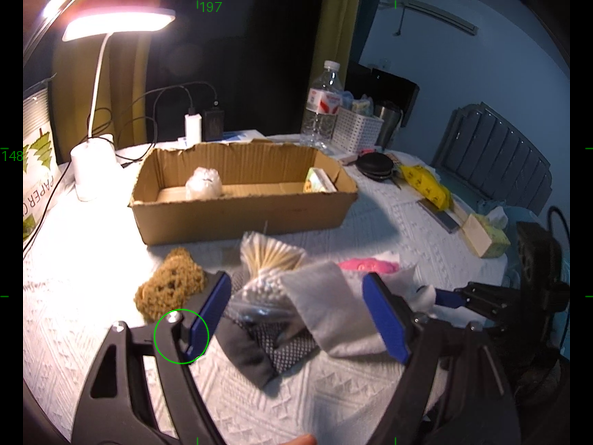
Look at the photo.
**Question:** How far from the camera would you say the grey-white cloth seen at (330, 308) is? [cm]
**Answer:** ~15.3 cm.

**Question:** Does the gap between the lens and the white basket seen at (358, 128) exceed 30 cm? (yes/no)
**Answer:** Yes.

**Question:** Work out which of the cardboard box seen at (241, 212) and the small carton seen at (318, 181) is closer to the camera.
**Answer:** The cardboard box.

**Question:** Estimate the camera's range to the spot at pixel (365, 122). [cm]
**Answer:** ~45.9 cm.

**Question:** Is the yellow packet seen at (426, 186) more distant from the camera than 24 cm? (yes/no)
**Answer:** Yes.

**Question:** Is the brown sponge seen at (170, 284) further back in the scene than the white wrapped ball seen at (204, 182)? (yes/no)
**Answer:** No.

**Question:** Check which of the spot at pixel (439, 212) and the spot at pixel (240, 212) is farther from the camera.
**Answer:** The spot at pixel (439, 212).

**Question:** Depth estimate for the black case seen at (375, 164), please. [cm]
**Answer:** ~41.1 cm.

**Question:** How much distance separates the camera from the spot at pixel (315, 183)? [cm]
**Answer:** ~27.8 cm.

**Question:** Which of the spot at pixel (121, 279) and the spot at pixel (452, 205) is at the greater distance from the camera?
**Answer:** The spot at pixel (452, 205).

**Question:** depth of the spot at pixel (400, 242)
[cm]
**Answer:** ~29.2 cm.

